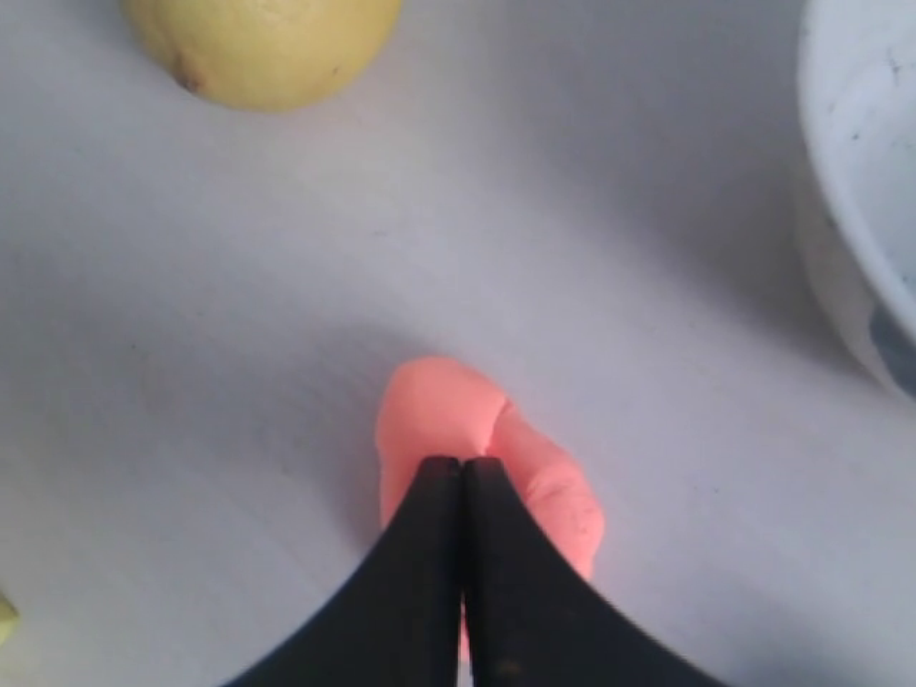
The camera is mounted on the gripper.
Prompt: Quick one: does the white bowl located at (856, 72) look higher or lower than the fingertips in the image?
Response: The white bowl located at (856, 72) is higher in the image.

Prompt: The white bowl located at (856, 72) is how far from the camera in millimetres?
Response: The camera sees the white bowl at a depth of 145 millimeters.

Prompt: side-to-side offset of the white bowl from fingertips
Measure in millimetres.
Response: Seen from the wrist camera, the white bowl is offset from the fingertips by 80 millimeters right.

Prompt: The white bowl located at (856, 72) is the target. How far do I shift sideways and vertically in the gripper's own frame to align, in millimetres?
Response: The in-plane displacement from the gripper axis to the white bowl located at (856, 72) amounts to 80 millimeters right and 69 millimeters up.

